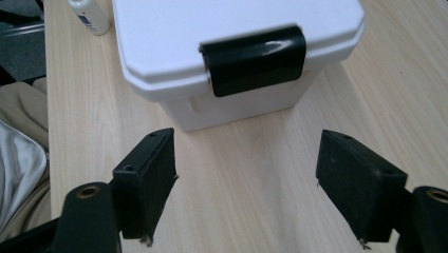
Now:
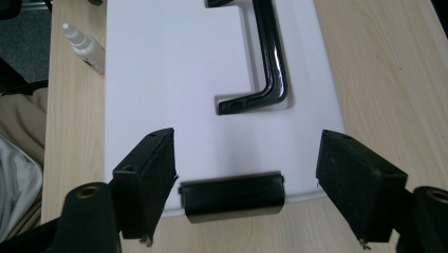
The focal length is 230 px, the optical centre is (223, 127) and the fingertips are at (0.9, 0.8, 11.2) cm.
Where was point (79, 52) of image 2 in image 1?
[75, 5]
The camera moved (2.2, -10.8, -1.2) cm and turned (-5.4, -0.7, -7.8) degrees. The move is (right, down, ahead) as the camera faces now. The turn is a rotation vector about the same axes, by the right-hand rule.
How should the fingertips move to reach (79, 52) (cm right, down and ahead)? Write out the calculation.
Same point in image 1: (75, 5)
Lens distortion: small
Without the rotation = (75, 5) rotated by (5.4, 0.7, 7.8) degrees = (90, -44)
Disparity in y = -44 - 52 = -96 px
Pixels from centre = -44 - 127 = -171 px
Depth = (focal length * move down - pixels from centre * move ahead) / disparity = (230 * (-10.8) - (-171) * (-1.2)) / (-96) = (-2484 - 205.2) / (-96) = -2689.2 / (-96) = 28.0 cm
Right of the camera: about -17.7 cm
Down from the camera: about -9.2 cm
Offset = (right, down, depth) - fingertips = (-17.7, -9.2, 28.0) - (0.9, 0.8, 11.2) = (-18.6, -10.0, 16.8) cm
Between the fingers? no
